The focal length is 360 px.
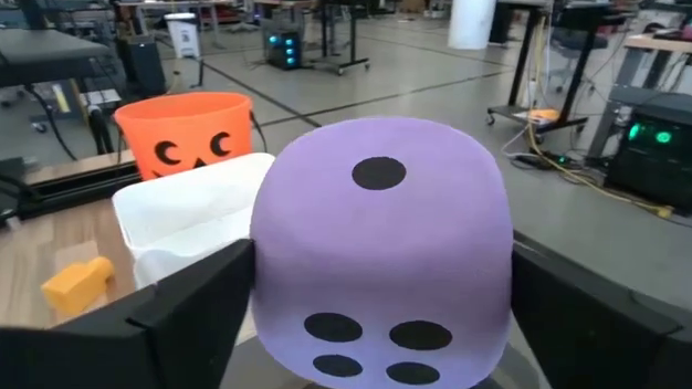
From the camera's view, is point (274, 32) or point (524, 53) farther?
point (274, 32)

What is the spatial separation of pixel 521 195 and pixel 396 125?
2.38 meters

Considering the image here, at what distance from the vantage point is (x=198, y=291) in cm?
7.4

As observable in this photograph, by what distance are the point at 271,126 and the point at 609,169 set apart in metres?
2.53

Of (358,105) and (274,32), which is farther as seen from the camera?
(274,32)

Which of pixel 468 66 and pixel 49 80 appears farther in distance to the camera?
pixel 468 66

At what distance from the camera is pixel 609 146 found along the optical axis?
253.0cm

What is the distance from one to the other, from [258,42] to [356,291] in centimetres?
625.0

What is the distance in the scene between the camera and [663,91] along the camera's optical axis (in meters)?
2.31

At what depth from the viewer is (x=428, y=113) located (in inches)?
135.70

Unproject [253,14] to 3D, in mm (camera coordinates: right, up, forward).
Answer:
(-1404, 2737, 5471)

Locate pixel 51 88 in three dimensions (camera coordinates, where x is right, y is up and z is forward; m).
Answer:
(-2.525, 0.906, 3.065)

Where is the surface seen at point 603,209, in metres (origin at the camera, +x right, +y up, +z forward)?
(1.507, -0.087, 2.097)

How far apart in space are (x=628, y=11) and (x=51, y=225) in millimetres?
3395

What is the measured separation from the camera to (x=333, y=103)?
145.10 inches

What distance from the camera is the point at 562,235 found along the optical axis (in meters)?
1.88

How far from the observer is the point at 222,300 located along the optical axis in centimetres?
8.5

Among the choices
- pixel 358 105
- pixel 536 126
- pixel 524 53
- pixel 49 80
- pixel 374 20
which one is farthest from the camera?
pixel 374 20

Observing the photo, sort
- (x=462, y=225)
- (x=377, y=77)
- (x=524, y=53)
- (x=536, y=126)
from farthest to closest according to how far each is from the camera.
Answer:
(x=377, y=77), (x=524, y=53), (x=536, y=126), (x=462, y=225)

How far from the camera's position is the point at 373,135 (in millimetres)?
105

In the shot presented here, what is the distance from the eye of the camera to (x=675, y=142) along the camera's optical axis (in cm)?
201.5

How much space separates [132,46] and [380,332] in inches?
163.77

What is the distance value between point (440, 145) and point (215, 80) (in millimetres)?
4805
